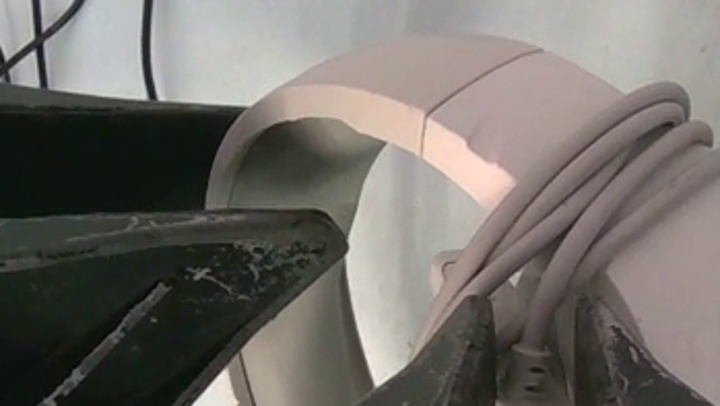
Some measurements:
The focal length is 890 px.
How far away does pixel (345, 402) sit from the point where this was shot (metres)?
0.281 m.
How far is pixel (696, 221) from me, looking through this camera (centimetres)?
14.6 cm.
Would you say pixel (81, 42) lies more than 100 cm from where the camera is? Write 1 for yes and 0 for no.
0
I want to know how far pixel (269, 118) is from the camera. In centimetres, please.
20.2 cm.
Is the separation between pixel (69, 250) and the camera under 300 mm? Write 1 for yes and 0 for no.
1
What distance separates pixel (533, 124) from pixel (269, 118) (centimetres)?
6.8 cm.
